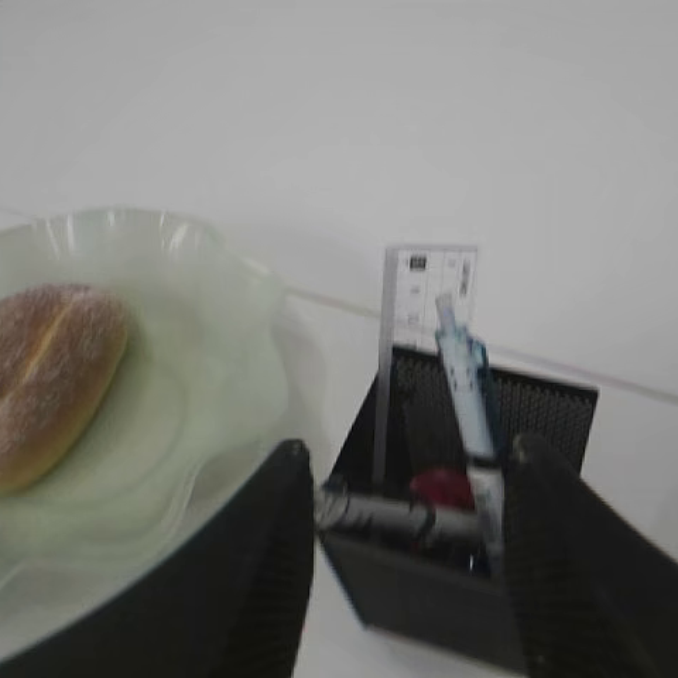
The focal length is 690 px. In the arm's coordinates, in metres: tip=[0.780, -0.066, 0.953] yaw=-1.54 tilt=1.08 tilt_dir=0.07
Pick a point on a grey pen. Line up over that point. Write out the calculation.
Grey pen: pixel (397, 519)
Spot straight below the gripper: (438, 671)
Gap right in the image ≈ -0.008 m
Gap up in the image ≈ 0.024 m
Image right, in the arm's axes = (cos(yaw), sin(yaw)) = (cos(-1.54), sin(-1.54)) = (0.031, -1.000)
Image up, in the arm's axes = (-sin(yaw), cos(yaw)) = (1.000, 0.031)
Move = gap right · image right + gap up · image up = -0.008 · (0.031, -1.000) + 0.024 · (1.000, 0.031) = (0.024, 0.009) m
New position = tip + move = (0.780, -0.066) + (0.024, 0.009) = (0.804, -0.057) m
Distance to move = √(0.024² + 0.009²) = 0.026 m
Lined up before moving (within 0.02 m)? 0.026 ≥ 0.02, so no
